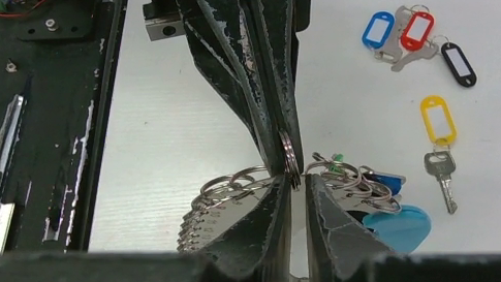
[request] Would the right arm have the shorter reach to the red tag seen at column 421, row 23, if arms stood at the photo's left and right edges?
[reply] yes
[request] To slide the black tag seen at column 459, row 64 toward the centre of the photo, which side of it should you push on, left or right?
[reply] right
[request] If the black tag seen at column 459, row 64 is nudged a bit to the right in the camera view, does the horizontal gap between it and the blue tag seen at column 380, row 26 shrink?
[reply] no
